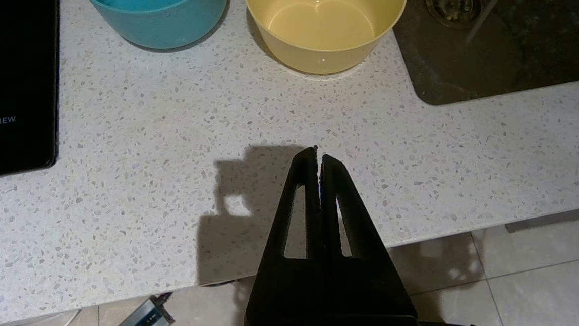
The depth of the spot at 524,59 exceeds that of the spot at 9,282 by 7 cm.
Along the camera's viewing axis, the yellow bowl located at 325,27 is 30 cm out.
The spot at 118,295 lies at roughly 22 cm from the camera.
